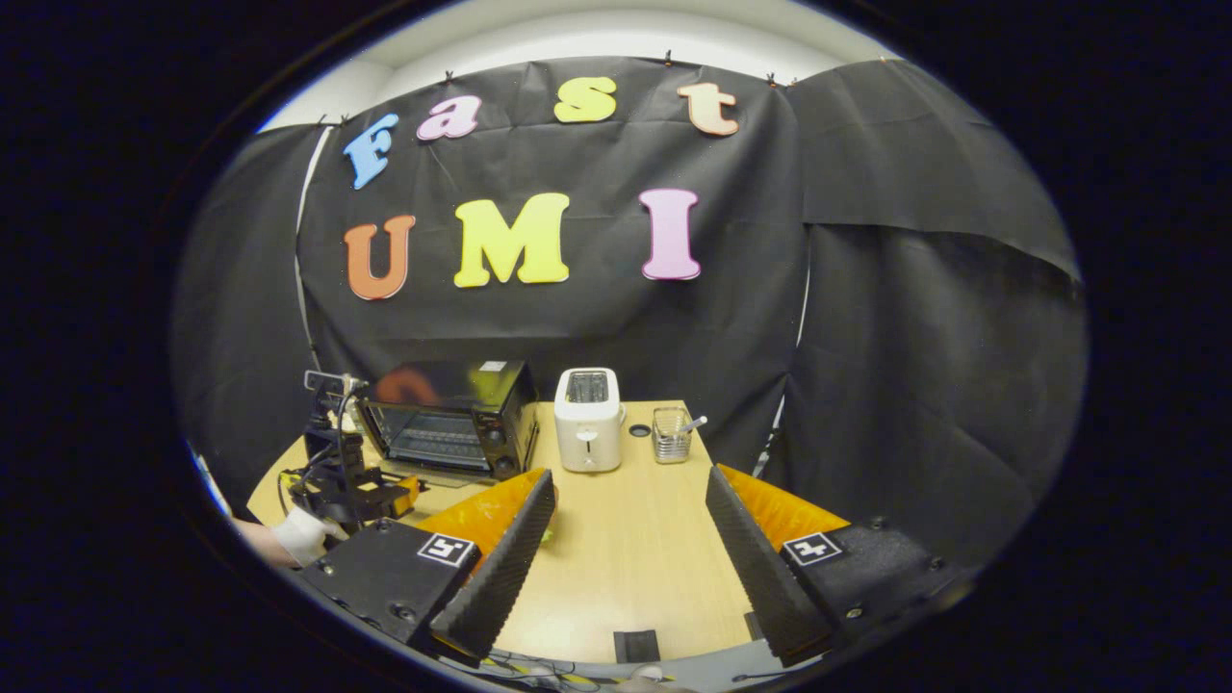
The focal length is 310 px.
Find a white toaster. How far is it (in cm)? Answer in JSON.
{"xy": [588, 405], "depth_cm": 55.5}
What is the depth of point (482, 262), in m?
0.84
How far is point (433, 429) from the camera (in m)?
0.59
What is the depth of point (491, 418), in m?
0.48
